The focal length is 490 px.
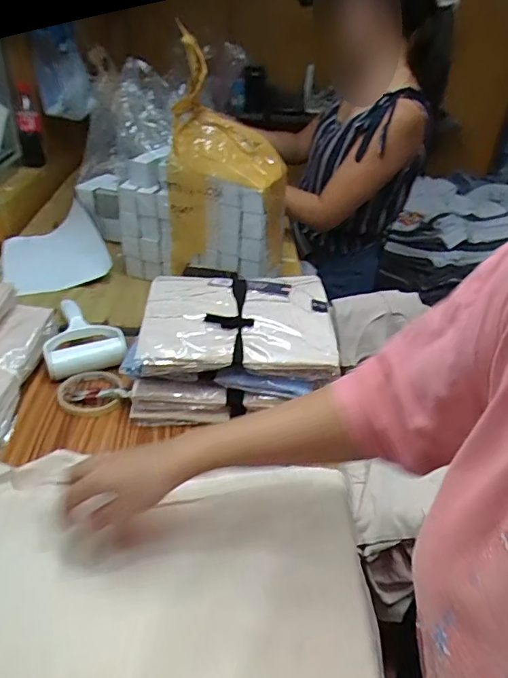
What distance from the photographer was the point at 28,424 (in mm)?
712

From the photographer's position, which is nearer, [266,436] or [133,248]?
[266,436]

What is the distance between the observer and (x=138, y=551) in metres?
0.504

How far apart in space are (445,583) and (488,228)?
1732 millimetres

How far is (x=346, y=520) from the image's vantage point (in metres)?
0.543

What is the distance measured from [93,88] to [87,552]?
94.8 cm

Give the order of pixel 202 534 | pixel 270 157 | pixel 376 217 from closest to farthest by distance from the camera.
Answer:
pixel 202 534 → pixel 270 157 → pixel 376 217

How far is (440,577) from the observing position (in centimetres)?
26.5

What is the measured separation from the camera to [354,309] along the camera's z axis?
1102 mm

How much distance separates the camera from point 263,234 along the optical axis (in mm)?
801

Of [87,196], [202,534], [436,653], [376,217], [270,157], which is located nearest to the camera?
[436,653]

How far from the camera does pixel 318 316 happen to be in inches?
26.75

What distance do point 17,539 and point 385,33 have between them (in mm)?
1250

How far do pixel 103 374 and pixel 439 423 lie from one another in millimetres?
502

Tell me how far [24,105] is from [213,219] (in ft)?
2.205

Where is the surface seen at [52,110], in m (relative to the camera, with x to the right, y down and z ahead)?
(-0.481, -0.546, 1.165)

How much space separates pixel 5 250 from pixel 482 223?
1.534 metres

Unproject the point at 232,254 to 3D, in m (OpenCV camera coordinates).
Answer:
(-0.038, -0.148, 0.855)

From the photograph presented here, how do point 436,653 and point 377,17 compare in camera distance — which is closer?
point 436,653

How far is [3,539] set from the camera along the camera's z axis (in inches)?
20.28

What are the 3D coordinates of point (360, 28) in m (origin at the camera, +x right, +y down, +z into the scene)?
(0.230, -0.670, 1.053)

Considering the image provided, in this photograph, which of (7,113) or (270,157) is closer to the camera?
(270,157)

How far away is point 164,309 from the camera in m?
0.664
